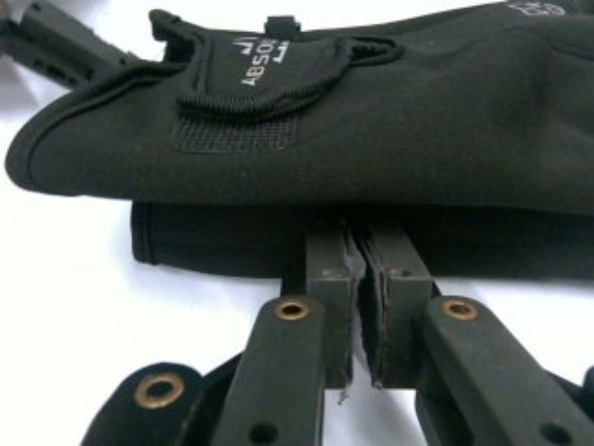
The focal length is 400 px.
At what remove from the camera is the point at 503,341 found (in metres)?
0.064

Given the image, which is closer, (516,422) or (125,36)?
(516,422)

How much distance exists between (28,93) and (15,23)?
64mm

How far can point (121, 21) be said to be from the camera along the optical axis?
0.196 metres

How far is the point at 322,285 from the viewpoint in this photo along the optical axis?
3.16 inches

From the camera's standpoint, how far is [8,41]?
0.407ft

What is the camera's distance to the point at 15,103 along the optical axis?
6.99 inches

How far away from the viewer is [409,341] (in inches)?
3.14

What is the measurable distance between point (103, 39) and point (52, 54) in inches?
0.63

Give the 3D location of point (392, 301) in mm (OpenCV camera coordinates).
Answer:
(19, 16, 79)

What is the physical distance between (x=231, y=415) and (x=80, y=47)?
125mm

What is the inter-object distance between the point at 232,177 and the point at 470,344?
59 mm

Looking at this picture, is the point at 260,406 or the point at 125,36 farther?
the point at 125,36

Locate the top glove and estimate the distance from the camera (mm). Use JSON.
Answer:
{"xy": [440, 119], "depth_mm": 91}

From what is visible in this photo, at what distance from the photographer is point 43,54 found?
0.125 meters

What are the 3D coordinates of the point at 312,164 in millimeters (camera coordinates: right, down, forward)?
(4, -13, 91)

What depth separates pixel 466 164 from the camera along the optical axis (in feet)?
0.295
